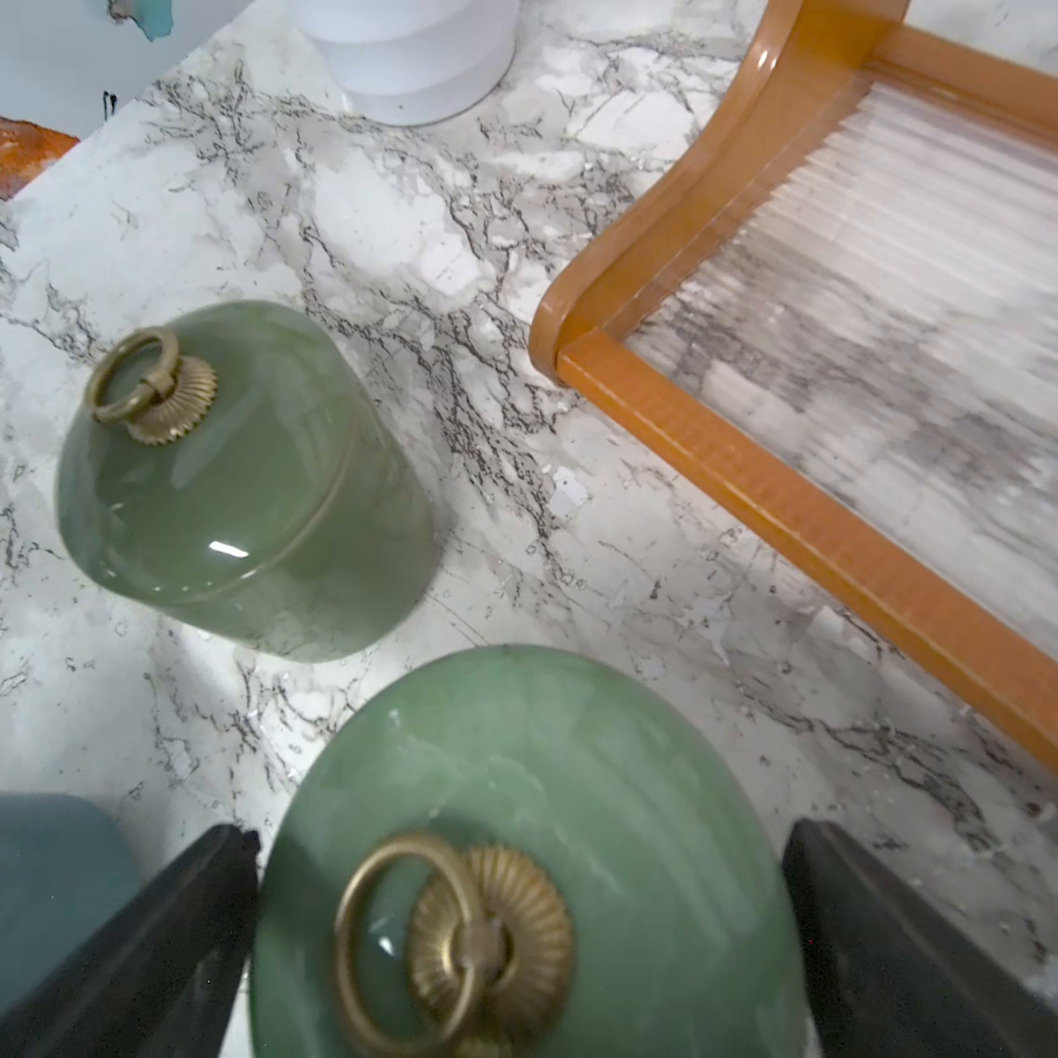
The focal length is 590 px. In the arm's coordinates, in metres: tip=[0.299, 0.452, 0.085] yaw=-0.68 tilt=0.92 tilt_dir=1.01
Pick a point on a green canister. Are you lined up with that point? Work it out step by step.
Green canister: pixel (245, 509)
Where the gripper would land if it went straight down: (549, 851)
Error right in the picture ≈ -0.051 m
Error up in the picture ≈ 0.057 m
Picture right, in the arm's axes = (cos(yaw), sin(yaw)) = (cos(-0.68), sin(-0.68)) = (0.778, -0.629)
Picture up, in the arm's axes = (-sin(yaw), cos(yaw)) = (0.629, 0.778)
Move = error right × picture right + error up × picture up = -0.051 × (0.778, -0.629) + 0.057 × (0.629, 0.778) = (-0.004, 0.076) m
New position = tip + move = (0.299, 0.452) + (-0.004, 0.076) = (0.295, 0.528) m
Length of the move = √((-0.004)² + 0.076²) = 0.076 m
Lined up (within 0.02 m)? 0.076 ≥ 0.02, so no
